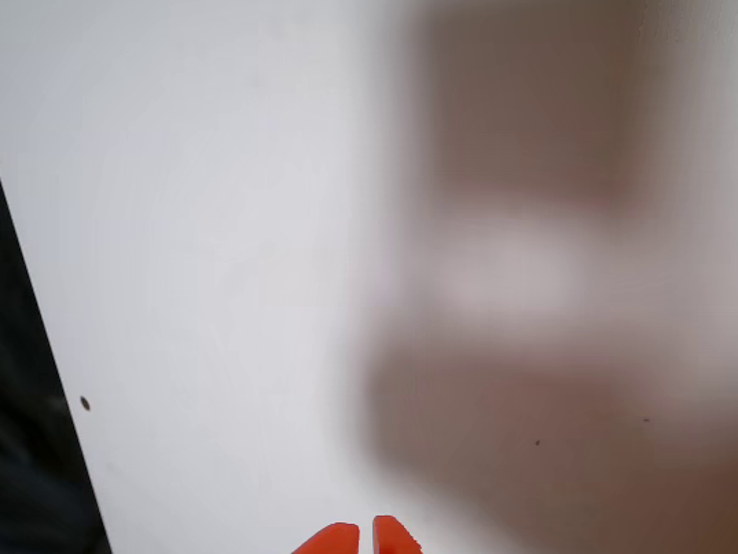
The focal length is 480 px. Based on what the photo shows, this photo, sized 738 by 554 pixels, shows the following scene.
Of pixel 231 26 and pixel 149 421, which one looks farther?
pixel 149 421

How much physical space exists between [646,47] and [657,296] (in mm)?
44

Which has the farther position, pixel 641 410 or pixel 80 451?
pixel 80 451

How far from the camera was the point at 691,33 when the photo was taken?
7.9 centimetres

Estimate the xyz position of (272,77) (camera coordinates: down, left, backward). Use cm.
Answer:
(-4.8, 2.3, -11.7)

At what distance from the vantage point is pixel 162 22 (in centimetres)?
12.6

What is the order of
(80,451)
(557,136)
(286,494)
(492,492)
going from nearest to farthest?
(557,136), (492,492), (286,494), (80,451)

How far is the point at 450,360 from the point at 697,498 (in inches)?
2.27

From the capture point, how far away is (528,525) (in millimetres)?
125

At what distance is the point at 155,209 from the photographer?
0.15m

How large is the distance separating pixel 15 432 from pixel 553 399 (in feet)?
1.25

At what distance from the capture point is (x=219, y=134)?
13.0cm

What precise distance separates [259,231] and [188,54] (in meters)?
0.05

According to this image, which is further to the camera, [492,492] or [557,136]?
[492,492]

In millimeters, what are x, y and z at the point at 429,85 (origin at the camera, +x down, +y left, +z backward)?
(-39, -12, -100)

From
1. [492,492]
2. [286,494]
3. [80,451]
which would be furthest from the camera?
[80,451]

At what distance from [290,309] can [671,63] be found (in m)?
0.10

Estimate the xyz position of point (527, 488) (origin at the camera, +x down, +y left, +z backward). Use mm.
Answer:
(53, -40, -121)

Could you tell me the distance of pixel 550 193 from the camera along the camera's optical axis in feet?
0.32

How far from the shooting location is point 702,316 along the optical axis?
0.299 ft

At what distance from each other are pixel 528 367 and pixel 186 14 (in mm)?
121

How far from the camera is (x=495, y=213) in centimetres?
10.3

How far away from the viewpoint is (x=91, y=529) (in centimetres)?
40.7
